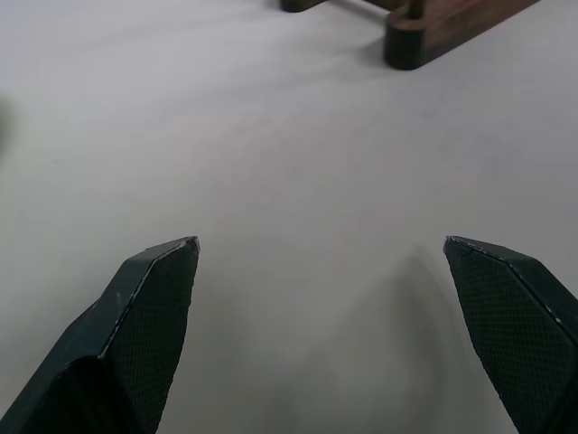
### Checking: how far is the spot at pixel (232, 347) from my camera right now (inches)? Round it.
Roughly 4 in.

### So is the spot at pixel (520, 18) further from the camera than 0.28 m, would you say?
No

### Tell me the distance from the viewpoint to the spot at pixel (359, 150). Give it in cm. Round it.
The spot at pixel (359, 150) sits about 14 cm away.

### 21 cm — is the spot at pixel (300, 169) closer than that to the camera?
Yes

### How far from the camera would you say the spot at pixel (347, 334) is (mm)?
99 mm.

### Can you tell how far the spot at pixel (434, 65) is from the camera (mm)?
Roughly 172 mm from the viewpoint.

